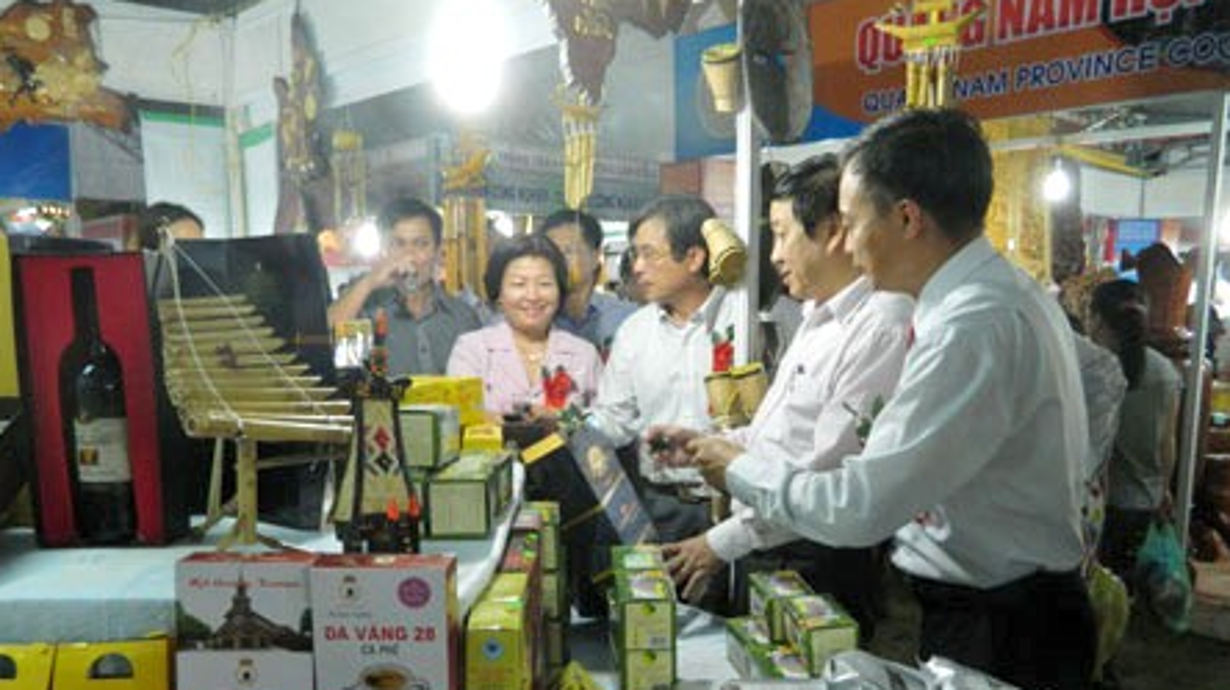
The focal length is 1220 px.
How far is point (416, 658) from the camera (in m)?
1.165
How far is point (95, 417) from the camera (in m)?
1.384
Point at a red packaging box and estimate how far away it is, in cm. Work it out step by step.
Pixel: (139, 392)
Edge pixels: (65, 256), (139, 541)
Apparent span = √((139 − 65)² + (541 − 256)²) = 294 px
Real span ≈ 33.6 cm
Depth = focal length × real span ÷ apparent span = 1220 × 33.6 ÷ 294 = 139.4 cm
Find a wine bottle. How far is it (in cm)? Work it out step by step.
Pixel: (95, 425)
Edge pixels: (78, 267), (106, 541)
Apparent span = √((106 − 78)² + (541 − 267)²) = 275 px
Real span ≈ 31.4 cm
Depth = focal length × real span ÷ apparent span = 1220 × 31.4 ÷ 275 = 139.3 cm
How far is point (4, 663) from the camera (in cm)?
125.2
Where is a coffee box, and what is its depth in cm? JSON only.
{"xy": [245, 635], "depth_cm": 117.3}
